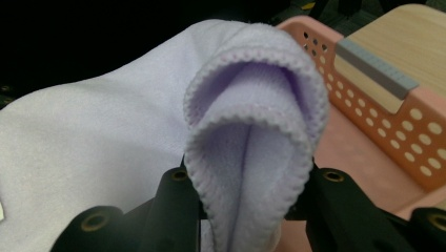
max dimension of the grey strip at [373, 68]: 76 millimetres
lens-to-grey strip at [373, 68] distance: 191 millimetres
